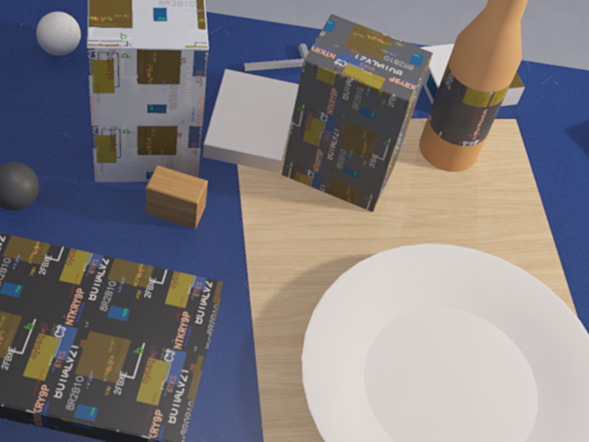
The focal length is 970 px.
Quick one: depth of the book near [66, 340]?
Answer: 771 millimetres.
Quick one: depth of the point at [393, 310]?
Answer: 850 millimetres.
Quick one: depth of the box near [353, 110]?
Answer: 825 millimetres.
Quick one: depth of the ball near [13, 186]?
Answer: 835 millimetres.
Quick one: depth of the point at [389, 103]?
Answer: 802 millimetres.
